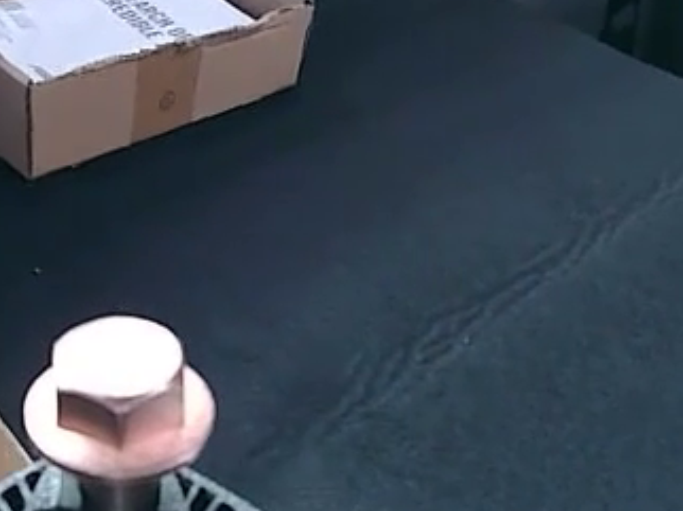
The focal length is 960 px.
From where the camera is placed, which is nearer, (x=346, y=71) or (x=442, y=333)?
(x=442, y=333)

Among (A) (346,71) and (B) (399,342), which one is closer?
(B) (399,342)

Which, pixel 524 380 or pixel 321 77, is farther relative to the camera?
pixel 321 77

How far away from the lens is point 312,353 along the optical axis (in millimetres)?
403

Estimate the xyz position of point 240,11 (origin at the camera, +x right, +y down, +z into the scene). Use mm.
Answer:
(-57, -136, 548)

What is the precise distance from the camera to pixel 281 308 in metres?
0.42

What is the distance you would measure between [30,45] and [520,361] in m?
0.27

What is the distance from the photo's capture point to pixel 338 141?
0.55 m

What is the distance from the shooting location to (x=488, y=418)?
1.310ft

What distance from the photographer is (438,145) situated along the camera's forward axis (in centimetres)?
57.2

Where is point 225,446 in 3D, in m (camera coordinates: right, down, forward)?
(-0.042, 0.070, 0.349)

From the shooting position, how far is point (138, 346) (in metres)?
0.11

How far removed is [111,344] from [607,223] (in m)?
0.47

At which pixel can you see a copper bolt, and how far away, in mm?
(117, 406), 97 mm

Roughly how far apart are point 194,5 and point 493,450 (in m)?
0.30

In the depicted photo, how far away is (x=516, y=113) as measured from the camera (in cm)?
62.8

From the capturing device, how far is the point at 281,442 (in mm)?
357

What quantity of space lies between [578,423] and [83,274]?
0.21 m
